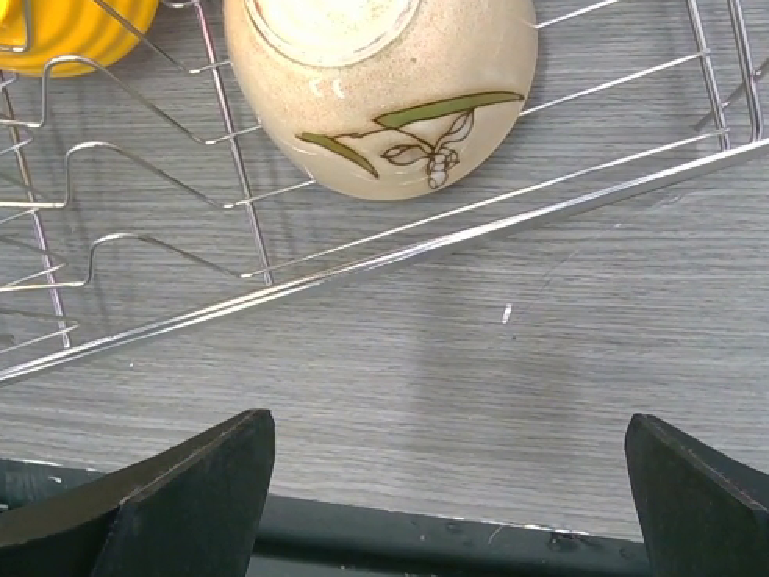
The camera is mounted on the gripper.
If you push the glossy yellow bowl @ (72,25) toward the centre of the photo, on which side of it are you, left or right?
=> left
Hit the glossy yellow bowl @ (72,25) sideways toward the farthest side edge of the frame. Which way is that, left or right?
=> right
